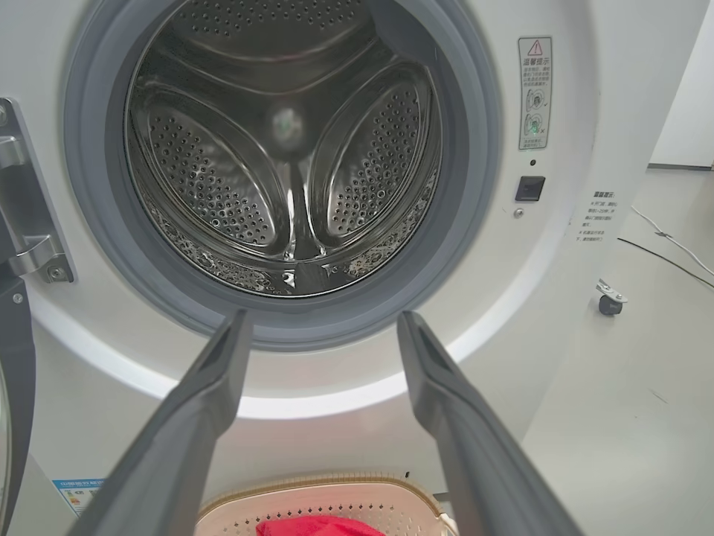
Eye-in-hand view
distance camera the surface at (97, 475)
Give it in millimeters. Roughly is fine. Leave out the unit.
382
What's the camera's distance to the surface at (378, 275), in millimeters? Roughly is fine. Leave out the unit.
358
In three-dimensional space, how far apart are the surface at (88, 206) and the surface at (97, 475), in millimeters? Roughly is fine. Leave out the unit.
329
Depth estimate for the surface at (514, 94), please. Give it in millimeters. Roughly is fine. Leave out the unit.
260
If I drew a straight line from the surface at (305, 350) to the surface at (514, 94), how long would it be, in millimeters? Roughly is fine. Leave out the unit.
266
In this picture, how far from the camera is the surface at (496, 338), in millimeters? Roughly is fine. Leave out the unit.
351
